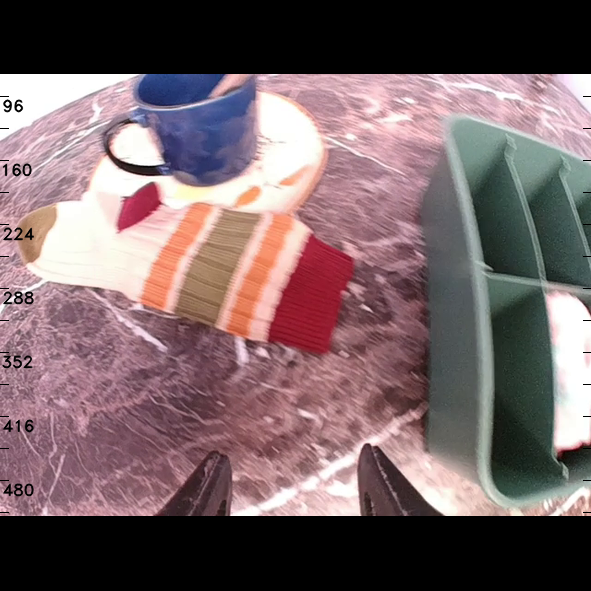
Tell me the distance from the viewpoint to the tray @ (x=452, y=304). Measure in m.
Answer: 0.161 m
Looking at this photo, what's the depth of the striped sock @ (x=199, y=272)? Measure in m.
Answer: 0.193 m
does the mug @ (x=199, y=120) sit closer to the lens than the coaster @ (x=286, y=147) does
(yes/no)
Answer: yes
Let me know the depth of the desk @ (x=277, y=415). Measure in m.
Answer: 0.191 m
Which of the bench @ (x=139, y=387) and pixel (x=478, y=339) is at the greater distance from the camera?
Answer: the bench @ (x=139, y=387)
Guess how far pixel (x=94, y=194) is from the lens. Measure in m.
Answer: 0.223 m
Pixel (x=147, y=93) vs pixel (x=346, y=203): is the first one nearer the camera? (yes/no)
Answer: yes
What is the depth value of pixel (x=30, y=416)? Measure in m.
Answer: 0.186 m
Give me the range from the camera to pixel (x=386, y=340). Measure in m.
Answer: 0.206 m
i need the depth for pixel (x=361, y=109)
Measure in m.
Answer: 0.286 m
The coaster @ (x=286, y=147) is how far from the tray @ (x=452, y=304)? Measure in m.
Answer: 0.182 m
